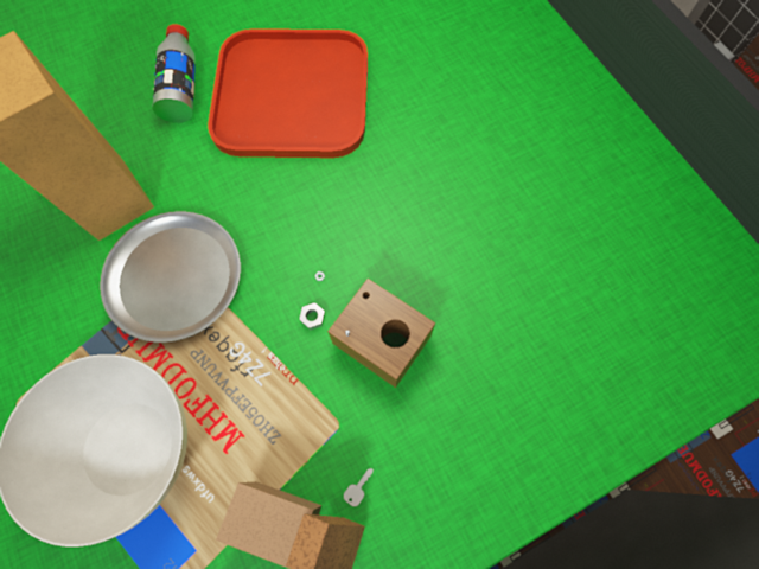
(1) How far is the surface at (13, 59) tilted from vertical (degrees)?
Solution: 90 deg
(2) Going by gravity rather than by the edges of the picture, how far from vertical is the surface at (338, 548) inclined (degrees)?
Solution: 19 deg
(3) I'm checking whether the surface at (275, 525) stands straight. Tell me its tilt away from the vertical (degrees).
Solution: 90 deg
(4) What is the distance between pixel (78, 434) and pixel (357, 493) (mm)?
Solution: 312 millimetres
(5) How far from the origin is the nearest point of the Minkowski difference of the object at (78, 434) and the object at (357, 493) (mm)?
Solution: 168 millimetres
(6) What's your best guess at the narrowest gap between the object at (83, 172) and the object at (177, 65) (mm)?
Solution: 73 millimetres
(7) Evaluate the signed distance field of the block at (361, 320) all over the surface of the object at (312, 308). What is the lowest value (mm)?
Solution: 23 millimetres
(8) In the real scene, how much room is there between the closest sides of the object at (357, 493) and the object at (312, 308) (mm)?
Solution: 171 millimetres
